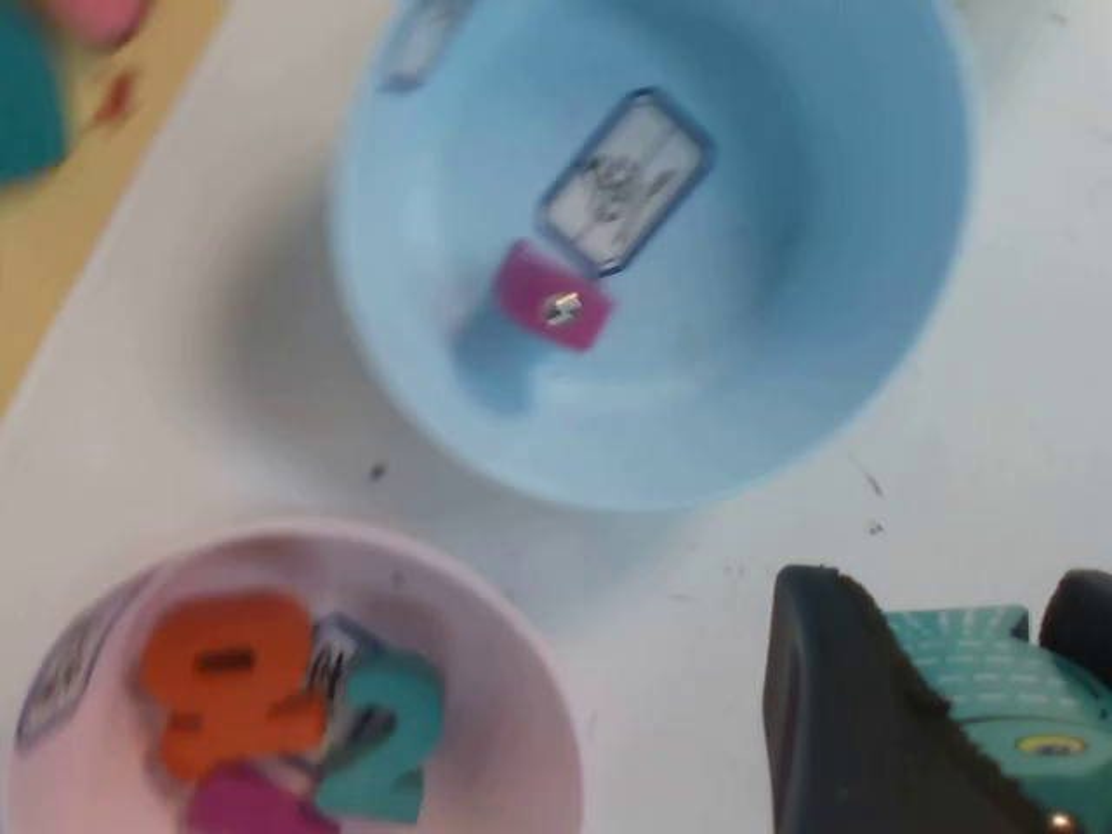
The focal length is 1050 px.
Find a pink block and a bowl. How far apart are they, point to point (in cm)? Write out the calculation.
Pink block: pixel (539, 287), depth ≈ 22.5 cm
Bowl: pixel (747, 165), depth ≈ 24.3 cm
Offset in the image plane ≈ 5.6 cm
Depth offset = 24.3 − 22.5 = 1.8 cm
Straight-line distance = √(offset in the image plane² + depth offset²) = √(5.6² + 1.8²) = 5.9 cm
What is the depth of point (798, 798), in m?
0.068
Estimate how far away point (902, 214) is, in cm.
22.2
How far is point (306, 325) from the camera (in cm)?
24.5
